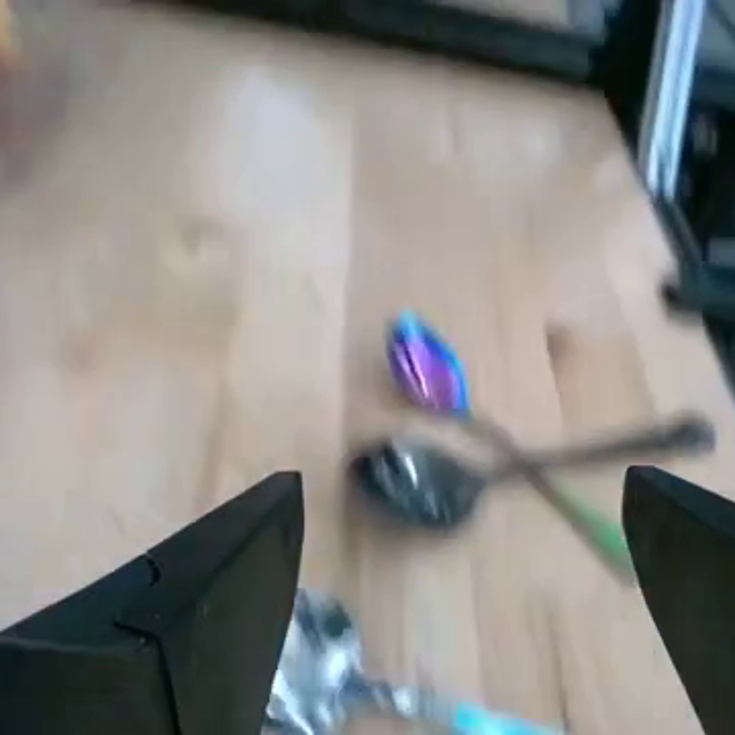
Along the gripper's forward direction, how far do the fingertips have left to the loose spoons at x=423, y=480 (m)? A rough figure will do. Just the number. 0.10
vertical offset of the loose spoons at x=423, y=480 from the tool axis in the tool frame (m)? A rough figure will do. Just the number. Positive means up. -0.05
